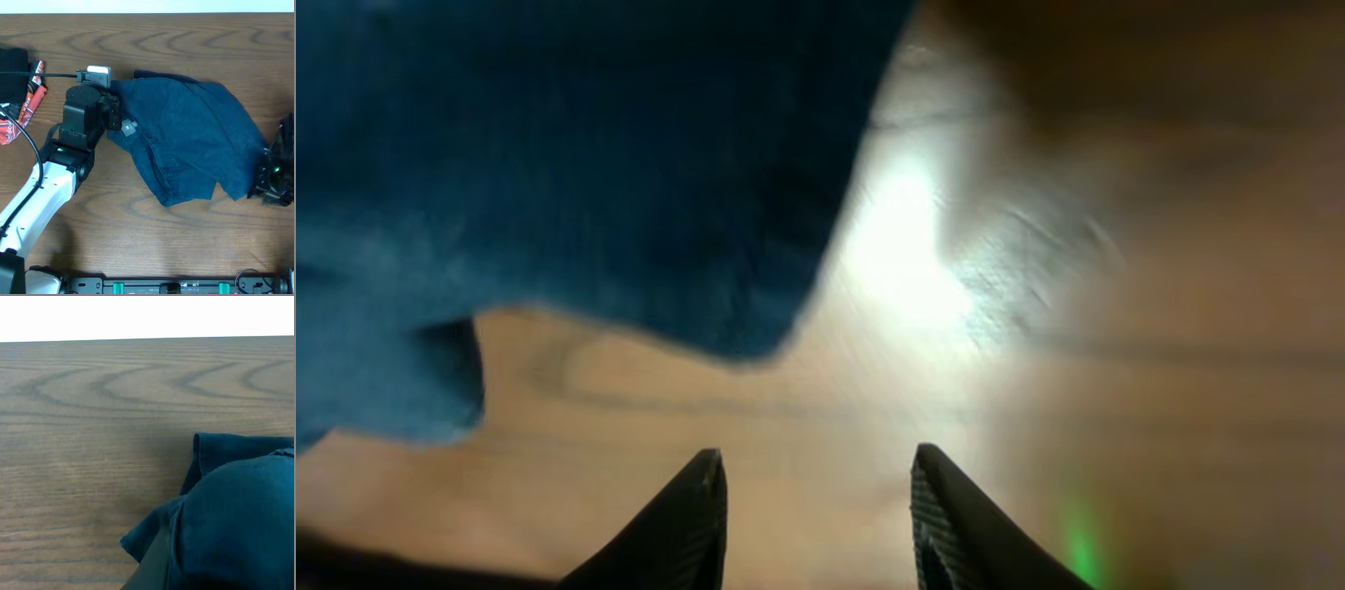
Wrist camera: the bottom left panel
range to point (95, 484): 28.4cm.
estimated depth of point (94, 336): 41.1cm.
measured depth of point (136, 383): 36.2cm.
closer to viewer point (161, 567) vs point (34, 441): Point (161, 567).
